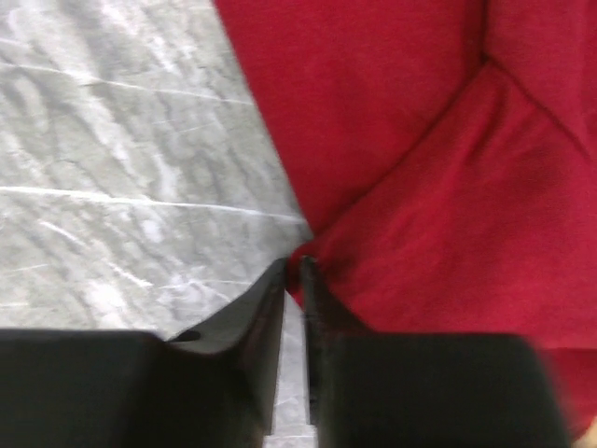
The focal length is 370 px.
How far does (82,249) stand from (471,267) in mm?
149

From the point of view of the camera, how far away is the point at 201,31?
107 mm

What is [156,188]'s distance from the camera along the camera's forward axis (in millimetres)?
130

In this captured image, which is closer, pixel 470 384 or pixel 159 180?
pixel 470 384

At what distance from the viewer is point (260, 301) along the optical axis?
0.10 m

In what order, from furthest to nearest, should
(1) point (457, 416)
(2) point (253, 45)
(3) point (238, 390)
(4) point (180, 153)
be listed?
(4) point (180, 153)
(2) point (253, 45)
(3) point (238, 390)
(1) point (457, 416)

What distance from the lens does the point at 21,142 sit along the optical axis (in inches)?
4.67

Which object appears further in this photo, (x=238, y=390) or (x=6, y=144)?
(x=6, y=144)

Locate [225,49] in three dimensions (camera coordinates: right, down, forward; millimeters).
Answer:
(-24, -52, 110)

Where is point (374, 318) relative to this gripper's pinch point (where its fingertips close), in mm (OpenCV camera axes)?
(34, 22, 4)

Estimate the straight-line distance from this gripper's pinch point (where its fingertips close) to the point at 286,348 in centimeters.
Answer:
5.0

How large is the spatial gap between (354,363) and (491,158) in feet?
0.36

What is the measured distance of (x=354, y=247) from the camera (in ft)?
0.45

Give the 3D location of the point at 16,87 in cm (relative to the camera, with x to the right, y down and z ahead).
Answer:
(-8.8, -4.1, 11.0)

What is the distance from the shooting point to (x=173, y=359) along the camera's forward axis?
0.137ft

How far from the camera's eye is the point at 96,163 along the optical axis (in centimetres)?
12.4

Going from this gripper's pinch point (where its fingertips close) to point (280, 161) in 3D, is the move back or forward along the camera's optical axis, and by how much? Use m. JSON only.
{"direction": "back", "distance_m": 0.021}

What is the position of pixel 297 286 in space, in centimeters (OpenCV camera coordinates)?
(-0.4, 2.6, 15.0)

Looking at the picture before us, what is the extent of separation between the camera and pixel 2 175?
12.3 cm

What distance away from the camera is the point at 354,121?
11.5 cm

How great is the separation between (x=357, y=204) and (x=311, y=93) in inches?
1.65

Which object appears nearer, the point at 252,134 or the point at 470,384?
the point at 470,384

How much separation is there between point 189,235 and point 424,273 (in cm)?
9.1

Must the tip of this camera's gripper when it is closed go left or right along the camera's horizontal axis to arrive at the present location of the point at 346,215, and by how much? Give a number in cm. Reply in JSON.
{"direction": "right", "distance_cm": 2.0}

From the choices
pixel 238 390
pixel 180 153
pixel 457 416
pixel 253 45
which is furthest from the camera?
pixel 180 153

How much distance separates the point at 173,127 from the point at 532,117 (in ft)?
0.37

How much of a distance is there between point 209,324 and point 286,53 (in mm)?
76
